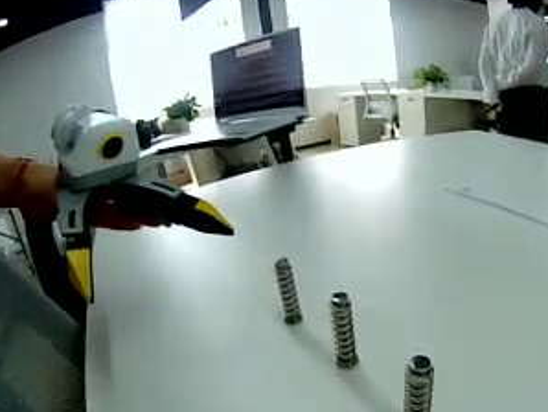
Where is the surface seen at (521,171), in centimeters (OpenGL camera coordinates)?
(48.4, 9.6, -67.4)

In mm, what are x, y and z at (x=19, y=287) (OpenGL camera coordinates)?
(-279, -66, -354)

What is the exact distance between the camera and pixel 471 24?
5.18m

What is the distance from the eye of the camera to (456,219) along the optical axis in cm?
48.1

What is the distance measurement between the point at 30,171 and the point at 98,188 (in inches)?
3.77

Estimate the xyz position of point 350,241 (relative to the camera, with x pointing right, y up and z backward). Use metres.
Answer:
(0.092, -0.043, -0.463)

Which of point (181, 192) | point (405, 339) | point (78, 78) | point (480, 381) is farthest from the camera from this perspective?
point (78, 78)

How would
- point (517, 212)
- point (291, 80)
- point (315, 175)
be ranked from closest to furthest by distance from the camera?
point (517, 212), point (315, 175), point (291, 80)

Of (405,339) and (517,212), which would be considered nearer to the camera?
(405,339)

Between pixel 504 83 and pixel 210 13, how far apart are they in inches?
133.56

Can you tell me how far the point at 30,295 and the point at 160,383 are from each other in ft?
0.67

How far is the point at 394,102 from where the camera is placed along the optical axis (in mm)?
4202

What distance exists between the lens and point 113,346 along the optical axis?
34.4 cm

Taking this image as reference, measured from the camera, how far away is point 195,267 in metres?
0.48

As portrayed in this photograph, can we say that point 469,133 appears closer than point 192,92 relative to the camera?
Yes

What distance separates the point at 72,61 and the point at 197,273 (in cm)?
419.3

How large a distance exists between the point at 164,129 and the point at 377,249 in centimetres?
301.8

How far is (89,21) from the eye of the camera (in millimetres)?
3614

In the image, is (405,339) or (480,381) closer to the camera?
(480,381)

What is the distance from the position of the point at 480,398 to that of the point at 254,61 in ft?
3.40

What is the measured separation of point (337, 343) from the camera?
254 millimetres

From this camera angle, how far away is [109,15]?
3.68 m

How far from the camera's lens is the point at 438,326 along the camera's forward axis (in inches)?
11.13
